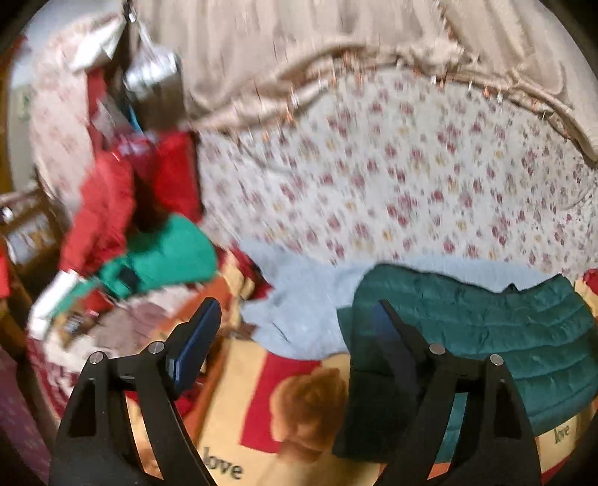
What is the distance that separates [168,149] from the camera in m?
0.50

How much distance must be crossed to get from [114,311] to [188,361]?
342mm

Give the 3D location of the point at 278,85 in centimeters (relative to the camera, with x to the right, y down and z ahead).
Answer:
(-4.2, -38.7, 46.4)

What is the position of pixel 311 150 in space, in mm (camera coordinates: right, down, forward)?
(37, -227, 521)

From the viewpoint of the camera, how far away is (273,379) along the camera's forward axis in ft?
0.92

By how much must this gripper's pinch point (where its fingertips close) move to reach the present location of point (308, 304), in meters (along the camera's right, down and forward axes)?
(0.024, 0.075, 0.277)

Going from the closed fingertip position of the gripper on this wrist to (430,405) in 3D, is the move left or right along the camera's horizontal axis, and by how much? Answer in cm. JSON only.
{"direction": "right", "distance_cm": 3.8}

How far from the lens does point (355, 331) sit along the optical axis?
0.22 metres

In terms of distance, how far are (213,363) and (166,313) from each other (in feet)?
0.39

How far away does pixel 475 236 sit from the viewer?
39.0cm

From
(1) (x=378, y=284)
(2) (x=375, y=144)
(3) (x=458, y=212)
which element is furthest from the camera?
(2) (x=375, y=144)

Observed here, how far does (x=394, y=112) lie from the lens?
43.2cm

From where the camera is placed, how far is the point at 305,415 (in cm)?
22.1

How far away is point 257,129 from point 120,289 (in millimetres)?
491

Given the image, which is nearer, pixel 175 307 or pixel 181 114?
pixel 175 307

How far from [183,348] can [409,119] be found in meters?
0.56

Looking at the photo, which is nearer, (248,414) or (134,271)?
(248,414)

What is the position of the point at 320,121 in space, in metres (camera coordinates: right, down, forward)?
(0.058, -0.294, 0.494)

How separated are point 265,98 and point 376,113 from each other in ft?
0.92

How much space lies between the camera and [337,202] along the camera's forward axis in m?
0.51

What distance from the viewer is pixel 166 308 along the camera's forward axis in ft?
1.11

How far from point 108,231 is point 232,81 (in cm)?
67.8

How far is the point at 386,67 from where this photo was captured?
43.4cm

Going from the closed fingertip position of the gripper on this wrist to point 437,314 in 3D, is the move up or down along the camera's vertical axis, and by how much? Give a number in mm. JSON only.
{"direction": "down", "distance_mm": 48}

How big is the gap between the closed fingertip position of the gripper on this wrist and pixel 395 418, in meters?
0.13

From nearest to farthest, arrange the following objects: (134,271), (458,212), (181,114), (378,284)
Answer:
(378,284), (134,271), (458,212), (181,114)

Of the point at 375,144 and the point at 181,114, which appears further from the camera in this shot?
the point at 181,114
